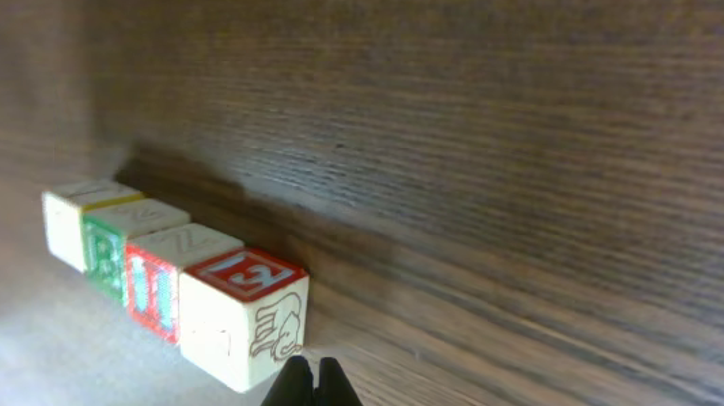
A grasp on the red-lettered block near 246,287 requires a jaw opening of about 1.5 inches.
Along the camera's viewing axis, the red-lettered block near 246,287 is 5.1 inches out.
